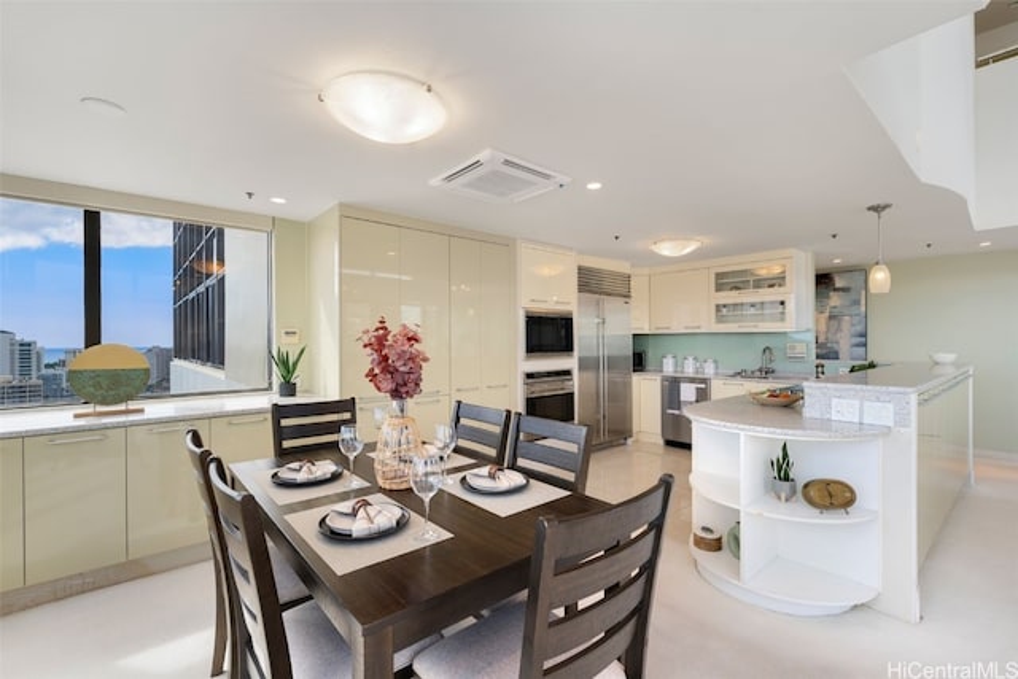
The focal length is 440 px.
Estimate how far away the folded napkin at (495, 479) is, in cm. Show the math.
Edge pixels: (462, 480), (528, 480)
True span ≈ 24.4 cm
Span in the image = 528 - 462 = 66 px
Distance from the camera = focal length × true span / span in the image = 440 × 24.4 / 66 = 162.7 cm
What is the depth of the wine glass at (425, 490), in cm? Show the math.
Edge pixels: (426, 453), (426, 540)
True span ≈ 25.0 cm
Span in the image = 540 - 453 = 87 px
Distance from the camera = focal length × true span / span in the image = 440 × 25.0 / 87 = 126.4 cm
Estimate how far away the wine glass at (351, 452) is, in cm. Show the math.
Edge pixels: (343, 425), (367, 484)
True span ≈ 26.1 cm
Span in the image = √((367 - 343)² + (484 - 425)²) = 64 px
Distance from the camera = focal length × true span / span in the image = 440 × 26.1 / 64 = 179.4 cm
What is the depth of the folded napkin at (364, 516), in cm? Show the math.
Edge pixels: (320, 521), (409, 516)
True span ≈ 25.9 cm
Span in the image = √((409 - 320)² + (521 - 516)²) = 89 px
Distance from the camera = focal length × true span / span in the image = 440 × 25.9 / 89 = 128.0 cm
